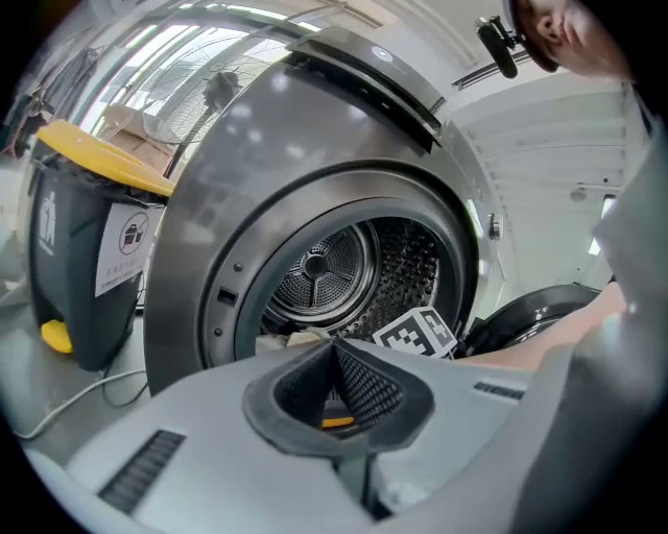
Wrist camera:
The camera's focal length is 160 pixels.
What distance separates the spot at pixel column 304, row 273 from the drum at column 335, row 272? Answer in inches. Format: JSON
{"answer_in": 5.3}
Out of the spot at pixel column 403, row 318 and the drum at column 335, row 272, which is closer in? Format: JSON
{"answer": "spot at pixel column 403, row 318"}
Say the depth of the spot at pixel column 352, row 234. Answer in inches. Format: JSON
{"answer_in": 26.0}
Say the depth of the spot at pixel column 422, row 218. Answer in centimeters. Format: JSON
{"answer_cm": 18.4}
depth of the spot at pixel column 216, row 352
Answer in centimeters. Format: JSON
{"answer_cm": 13.3}
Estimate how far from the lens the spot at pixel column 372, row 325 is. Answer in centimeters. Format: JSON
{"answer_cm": 63.7}
